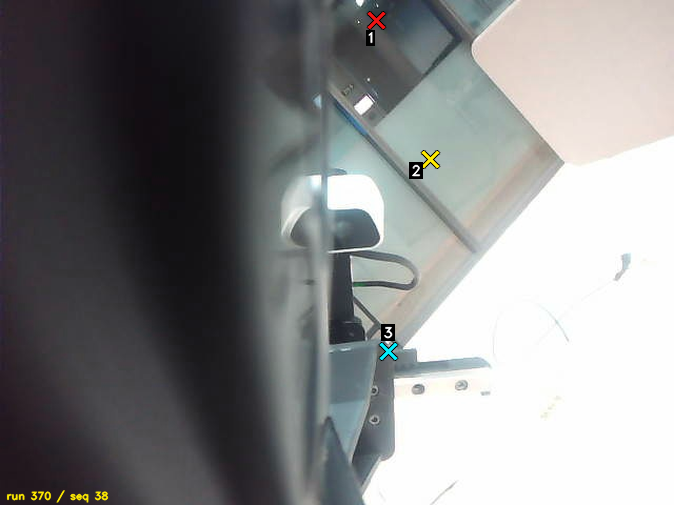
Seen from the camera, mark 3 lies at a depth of 21 cm.
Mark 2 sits 240 cm from the camera.
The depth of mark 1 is 231 cm.
